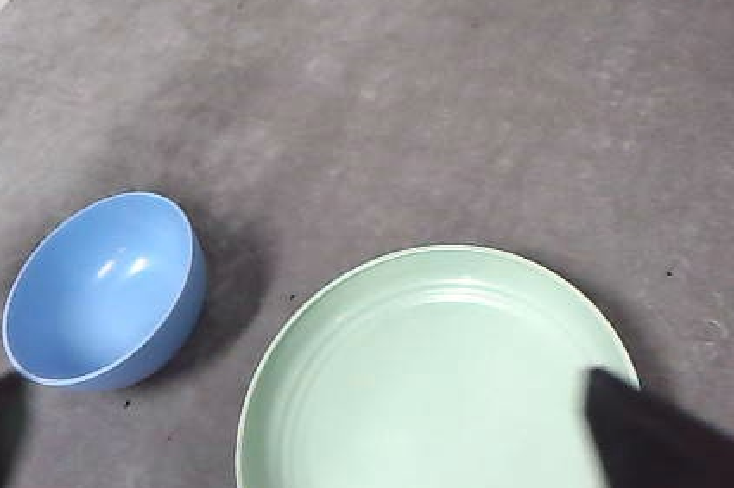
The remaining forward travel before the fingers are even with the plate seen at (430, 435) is 21.6 cm.
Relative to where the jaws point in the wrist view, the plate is 17.5 cm down.
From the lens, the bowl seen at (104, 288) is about 53.1 cm away.
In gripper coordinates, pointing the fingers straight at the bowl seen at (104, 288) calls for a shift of 13.7 cm left and 17.3 cm down.
